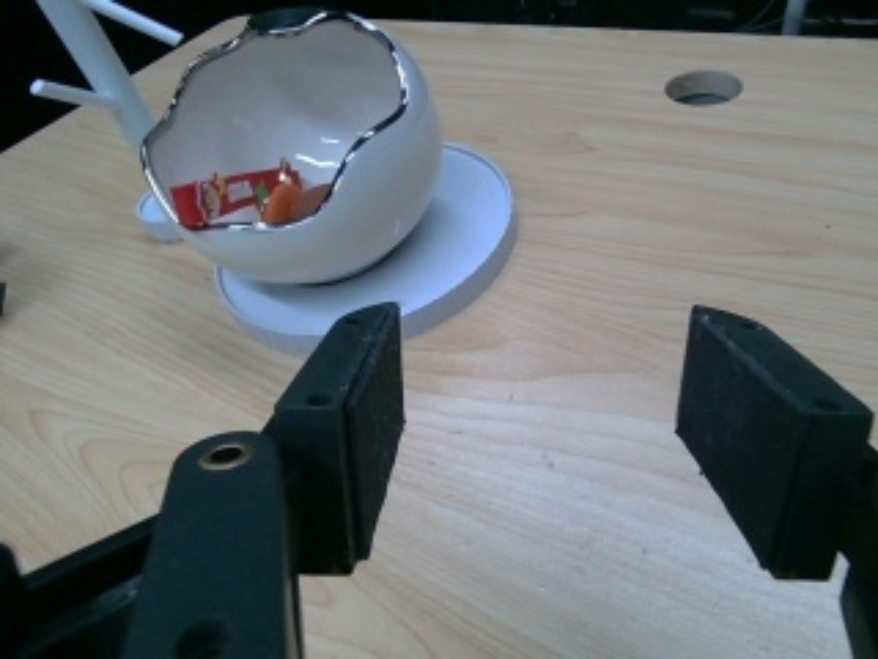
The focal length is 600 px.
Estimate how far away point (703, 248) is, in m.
0.29
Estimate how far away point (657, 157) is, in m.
0.35
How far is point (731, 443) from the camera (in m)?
0.09
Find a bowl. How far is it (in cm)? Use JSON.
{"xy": [294, 141], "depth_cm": 32.5}
